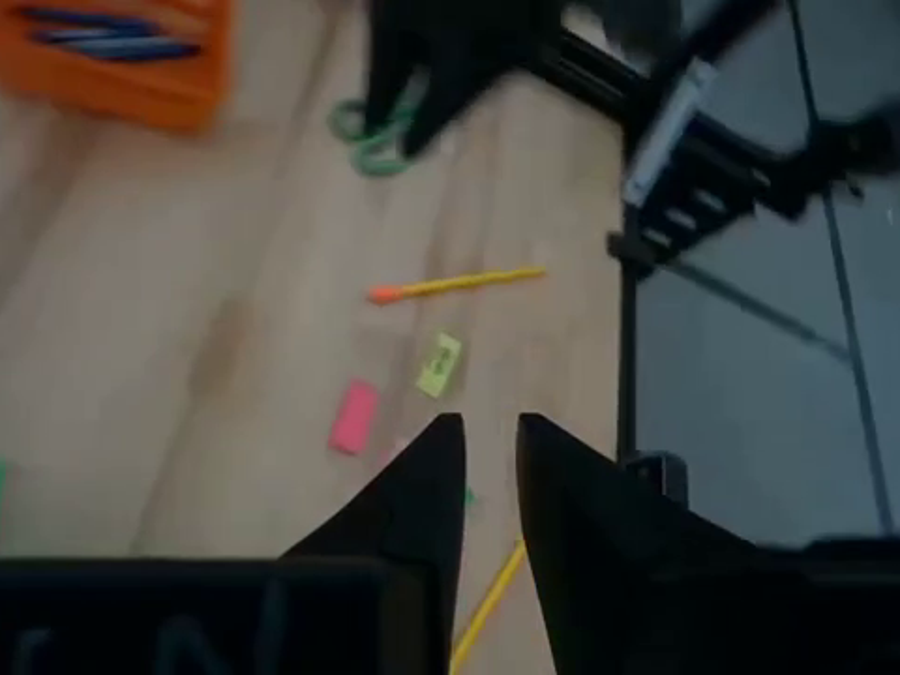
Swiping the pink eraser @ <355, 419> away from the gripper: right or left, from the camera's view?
left
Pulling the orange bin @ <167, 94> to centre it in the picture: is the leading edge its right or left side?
right
